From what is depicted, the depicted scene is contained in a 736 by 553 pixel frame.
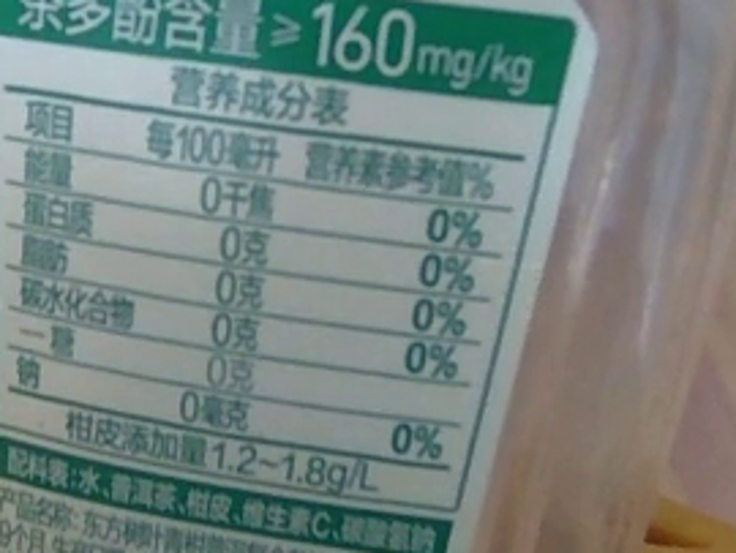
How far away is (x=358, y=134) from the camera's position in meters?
0.055

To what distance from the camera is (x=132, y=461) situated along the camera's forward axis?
0.202 feet

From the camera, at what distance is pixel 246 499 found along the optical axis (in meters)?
0.062

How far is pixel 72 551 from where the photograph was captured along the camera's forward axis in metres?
0.064

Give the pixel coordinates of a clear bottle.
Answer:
(263, 181)

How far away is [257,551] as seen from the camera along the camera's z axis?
0.064 meters

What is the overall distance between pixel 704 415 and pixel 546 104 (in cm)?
17.2

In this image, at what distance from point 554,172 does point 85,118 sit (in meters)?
0.024

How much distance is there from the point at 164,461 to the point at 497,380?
0.019 metres

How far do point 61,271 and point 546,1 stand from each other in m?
0.029

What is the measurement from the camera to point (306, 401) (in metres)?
0.060

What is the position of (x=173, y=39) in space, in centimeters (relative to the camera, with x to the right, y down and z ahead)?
(-1.0, -1.2, 5.2)

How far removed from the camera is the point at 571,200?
58 millimetres

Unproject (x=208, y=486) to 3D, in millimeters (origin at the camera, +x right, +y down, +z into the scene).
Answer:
(-9, 12, 62)

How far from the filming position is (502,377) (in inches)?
2.45
